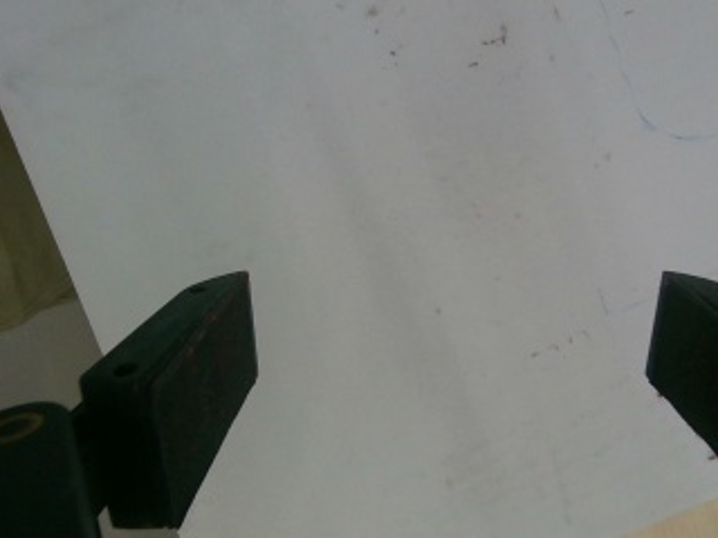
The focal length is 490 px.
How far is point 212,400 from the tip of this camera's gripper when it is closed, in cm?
5.4

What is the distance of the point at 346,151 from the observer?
0.809 ft

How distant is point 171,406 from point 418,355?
0.193 meters

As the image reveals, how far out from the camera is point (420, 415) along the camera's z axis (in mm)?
254

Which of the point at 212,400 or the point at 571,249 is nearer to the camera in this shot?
the point at 212,400

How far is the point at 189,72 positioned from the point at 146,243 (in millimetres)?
86

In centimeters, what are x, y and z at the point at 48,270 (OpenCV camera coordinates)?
(-22.2, 0.1, 37.2)

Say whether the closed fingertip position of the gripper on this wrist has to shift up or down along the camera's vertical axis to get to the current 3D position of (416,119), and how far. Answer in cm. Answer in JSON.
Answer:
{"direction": "up", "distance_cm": 8.2}

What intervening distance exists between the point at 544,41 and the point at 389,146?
0.319ft

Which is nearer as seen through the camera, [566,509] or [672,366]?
[672,366]

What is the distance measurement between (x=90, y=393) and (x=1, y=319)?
0.389 meters

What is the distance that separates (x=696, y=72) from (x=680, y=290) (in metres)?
0.228

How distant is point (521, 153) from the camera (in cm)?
24.6

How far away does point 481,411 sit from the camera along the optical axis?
0.253 meters

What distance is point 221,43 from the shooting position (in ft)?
0.803

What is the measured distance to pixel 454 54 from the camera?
0.243 metres

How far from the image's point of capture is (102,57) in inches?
9.69

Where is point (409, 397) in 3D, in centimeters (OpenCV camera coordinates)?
(2.7, 6.7, 25.3)

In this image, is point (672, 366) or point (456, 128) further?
point (456, 128)

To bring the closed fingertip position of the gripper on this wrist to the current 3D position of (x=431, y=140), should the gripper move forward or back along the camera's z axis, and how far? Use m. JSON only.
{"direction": "forward", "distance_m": 0.135}

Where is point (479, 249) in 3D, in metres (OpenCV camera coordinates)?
(0.063, -0.010, 0.249)

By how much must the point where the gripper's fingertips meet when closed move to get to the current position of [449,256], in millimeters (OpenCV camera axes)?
(28, -13, 138)

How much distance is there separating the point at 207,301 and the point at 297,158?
17.1 cm

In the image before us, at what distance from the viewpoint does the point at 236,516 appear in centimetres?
25.9

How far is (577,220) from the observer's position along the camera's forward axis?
24.7 cm
